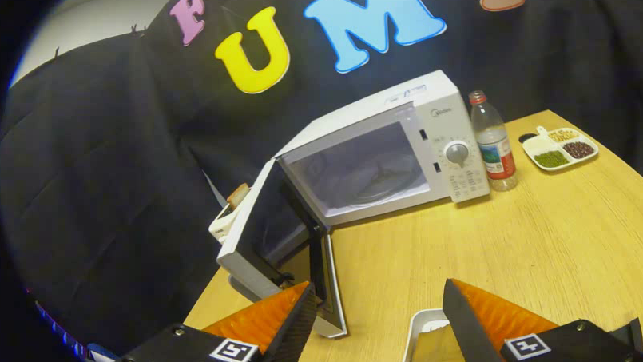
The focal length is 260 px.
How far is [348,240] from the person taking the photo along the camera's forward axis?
0.539 meters

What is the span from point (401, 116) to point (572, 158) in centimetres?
35.3

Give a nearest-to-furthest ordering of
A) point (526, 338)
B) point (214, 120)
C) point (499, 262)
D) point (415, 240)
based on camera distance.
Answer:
point (526, 338), point (499, 262), point (415, 240), point (214, 120)

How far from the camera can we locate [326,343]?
33.4 centimetres

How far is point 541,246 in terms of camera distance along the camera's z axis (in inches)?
10.05

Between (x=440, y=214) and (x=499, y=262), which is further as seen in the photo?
(x=440, y=214)

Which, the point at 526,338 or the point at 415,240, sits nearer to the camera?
the point at 526,338

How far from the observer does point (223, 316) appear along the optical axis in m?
0.535

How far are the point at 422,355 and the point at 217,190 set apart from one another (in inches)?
46.68

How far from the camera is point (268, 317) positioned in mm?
103

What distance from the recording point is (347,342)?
0.316m

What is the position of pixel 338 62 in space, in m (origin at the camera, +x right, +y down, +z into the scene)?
(0.033, -0.401, 0.705)

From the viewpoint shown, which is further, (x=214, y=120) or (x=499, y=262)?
(x=214, y=120)

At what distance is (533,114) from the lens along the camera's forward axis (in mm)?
539

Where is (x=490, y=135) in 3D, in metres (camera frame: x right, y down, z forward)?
(0.273, -0.089, 0.361)

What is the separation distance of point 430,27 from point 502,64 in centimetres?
22.7

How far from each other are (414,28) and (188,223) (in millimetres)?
1170

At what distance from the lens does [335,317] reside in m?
0.338

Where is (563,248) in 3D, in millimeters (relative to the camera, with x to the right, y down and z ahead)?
(313, 107, 225)

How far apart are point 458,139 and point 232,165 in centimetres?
93.9

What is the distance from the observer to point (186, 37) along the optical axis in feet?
2.796

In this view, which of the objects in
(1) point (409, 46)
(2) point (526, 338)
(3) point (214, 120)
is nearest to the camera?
(2) point (526, 338)

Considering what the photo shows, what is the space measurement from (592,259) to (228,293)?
2.515ft
